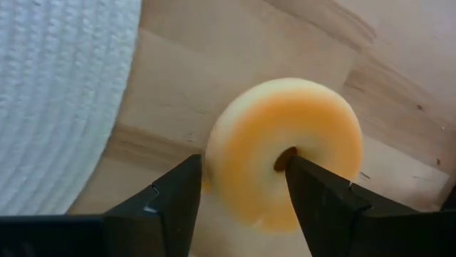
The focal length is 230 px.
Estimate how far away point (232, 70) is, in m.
0.114
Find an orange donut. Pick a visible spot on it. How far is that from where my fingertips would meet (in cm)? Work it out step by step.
Where the fingertips would meet: pixel (249, 167), depth ~ 10.9 cm
Orange donut: pixel (285, 154), depth ~ 11.1 cm
Forward = object depth - fingertip depth = 11.1 - 10.9 = 0.2 cm
Right of the fingertips ~ 1.7 cm
Down from the fingertips ~ -0.6 cm
Total distance = sqrt(forward**2 + right**2 + down**2) = sqrt(0.2**2 + 1.7**2 + (-0.6)**2) = 1.8 cm
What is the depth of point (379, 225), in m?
0.053
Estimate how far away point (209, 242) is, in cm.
13.5
